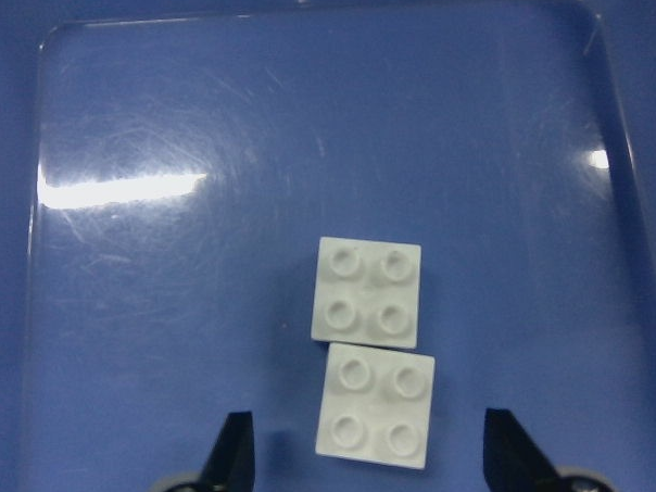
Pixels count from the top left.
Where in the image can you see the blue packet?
not visible
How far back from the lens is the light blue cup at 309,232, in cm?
not in the image
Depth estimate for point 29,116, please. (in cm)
18.6
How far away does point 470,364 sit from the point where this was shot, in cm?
17.1
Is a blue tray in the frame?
yes
